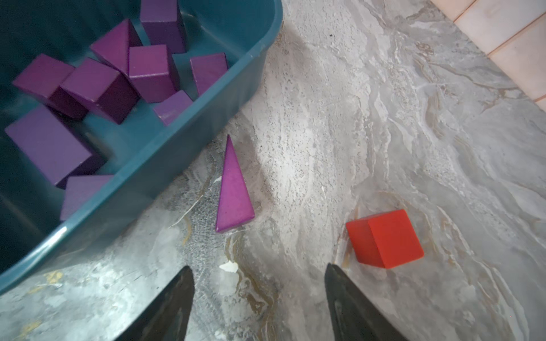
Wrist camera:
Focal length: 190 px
Suppose another picture is butted against this photo's left edge. Is the red cube at 384,237 nearer that shared border than the opposite edge?
Answer:
No.
Which side of the red cube at 384,237 needs a block so the purple wedge at 233,192 can't slide sideways into it, left or right, from the camera's view?
Answer:
Left.
